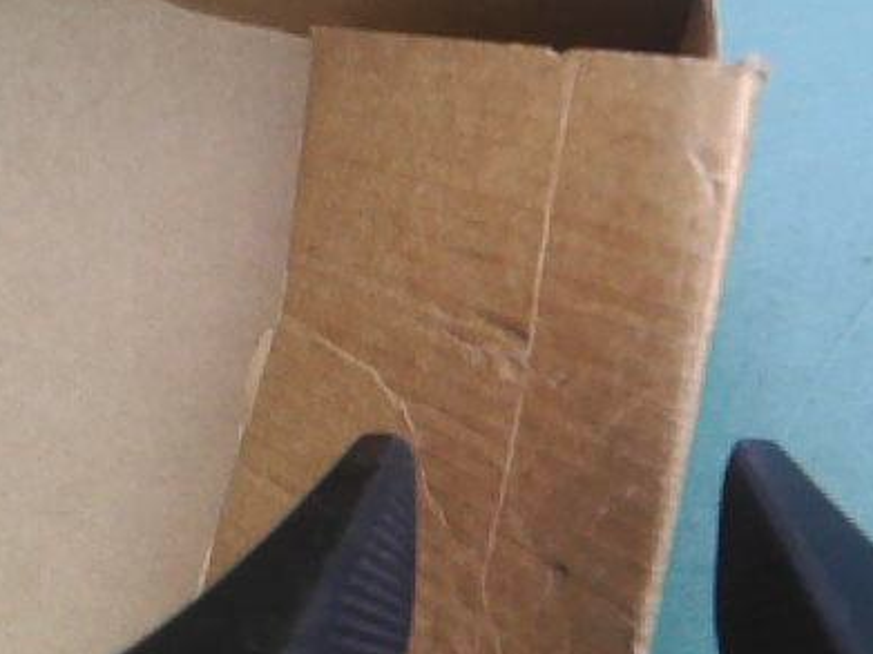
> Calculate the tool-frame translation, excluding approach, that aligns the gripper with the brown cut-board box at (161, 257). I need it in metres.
You'd move 0.089 metres left and 0.021 metres down.
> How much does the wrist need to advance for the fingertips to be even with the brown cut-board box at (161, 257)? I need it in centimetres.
Looks like 12.6 centimetres.
